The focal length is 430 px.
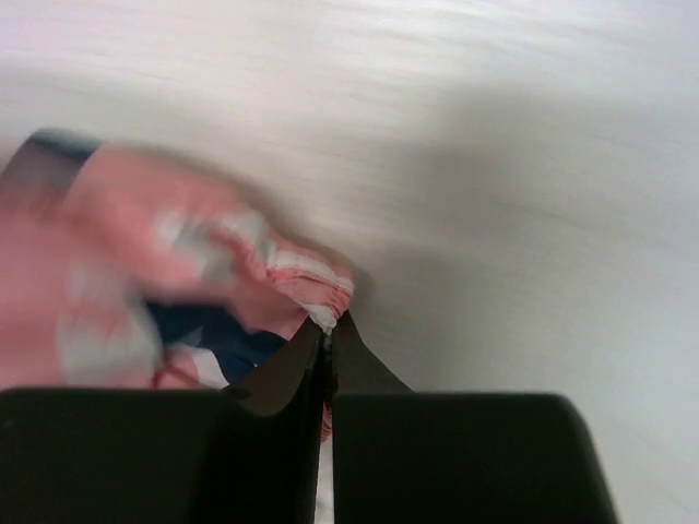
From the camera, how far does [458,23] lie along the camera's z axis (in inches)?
4.10

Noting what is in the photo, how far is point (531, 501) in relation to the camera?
0.029 meters

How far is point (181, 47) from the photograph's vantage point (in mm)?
125

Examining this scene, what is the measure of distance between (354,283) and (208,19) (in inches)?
3.47

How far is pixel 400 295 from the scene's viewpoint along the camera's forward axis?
0.450 ft

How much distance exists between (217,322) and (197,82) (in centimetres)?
7.4

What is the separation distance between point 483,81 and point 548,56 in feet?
0.051

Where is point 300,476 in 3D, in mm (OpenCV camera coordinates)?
(-7, 31, 64)

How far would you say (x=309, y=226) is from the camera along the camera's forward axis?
5.35 inches

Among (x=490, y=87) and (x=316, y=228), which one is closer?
(x=490, y=87)

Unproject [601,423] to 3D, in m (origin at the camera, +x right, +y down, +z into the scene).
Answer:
(0.081, 0.050, 0.136)

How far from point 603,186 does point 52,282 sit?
173 mm

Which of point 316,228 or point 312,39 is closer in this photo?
point 312,39

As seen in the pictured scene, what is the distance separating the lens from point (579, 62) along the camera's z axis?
0.330ft

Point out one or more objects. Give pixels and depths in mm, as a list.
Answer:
- hem (311, 289): 132 mm

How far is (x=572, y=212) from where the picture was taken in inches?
4.48

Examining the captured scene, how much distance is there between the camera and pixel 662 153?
0.339 feet
